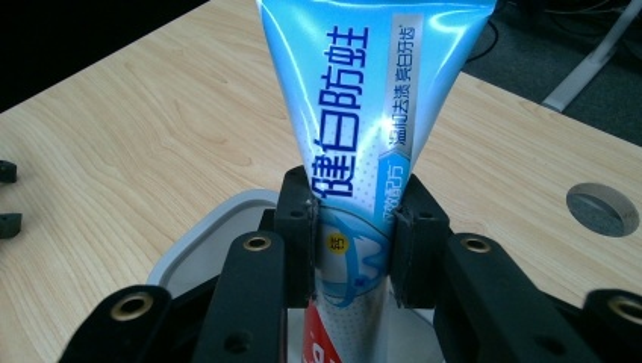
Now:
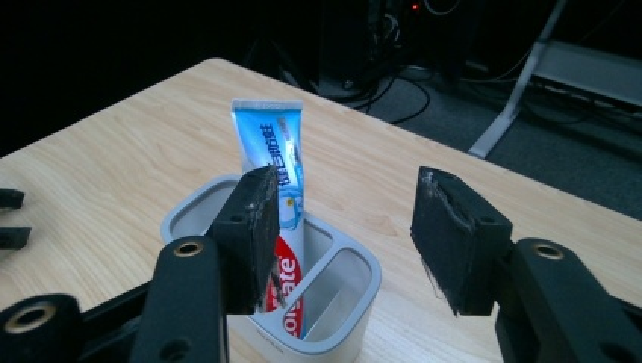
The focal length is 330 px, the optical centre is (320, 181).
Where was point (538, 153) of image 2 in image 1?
[632, 106]
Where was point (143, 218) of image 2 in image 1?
[154, 205]
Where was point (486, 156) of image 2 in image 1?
[564, 109]
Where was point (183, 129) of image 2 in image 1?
[207, 81]
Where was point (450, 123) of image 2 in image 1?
[521, 66]
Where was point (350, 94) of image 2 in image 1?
hidden
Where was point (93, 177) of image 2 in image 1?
[97, 145]
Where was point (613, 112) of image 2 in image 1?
out of view
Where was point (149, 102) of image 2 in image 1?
[166, 43]
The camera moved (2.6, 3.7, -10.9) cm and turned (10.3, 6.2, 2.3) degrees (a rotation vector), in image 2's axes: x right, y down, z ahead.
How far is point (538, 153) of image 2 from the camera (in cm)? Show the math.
In image 1: (632, 106)
Lens distortion: small
With the camera's turn undone = (632, 106) rotated by (-10.3, -6.2, -2.3) degrees = (562, 160)
Disparity in x = 562 - 538 = 24 px
Pixels from centre = 562 - 320 = 242 px
Depth = (focal length * move right - pixels from centre * move ahead) / disparity = (330 * 2.6 - 242 * (-10.9)) / 24 = (858 - (-2637.8)) / 24 = 3495.8 / 24 = 145.7 cm
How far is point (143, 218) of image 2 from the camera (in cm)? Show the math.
In image 1: (154, 205)
Lens distortion: small
With the camera's turn undone = (154, 205) rotated by (-10.3, -6.2, -2.3) degrees = (102, 278)
Disparity in y = 278 - 218 = 60 px
Pixels from centre = 278 - 181 = 97 px
Depth = (focal length * move down - pixels from centre * move ahead) / disparity = (330 * 3.7 - 97 * (-10.9)) / 60 = (1221 - (-1057.3)) / 60 = 2278.3 / 60 = 38.0 cm
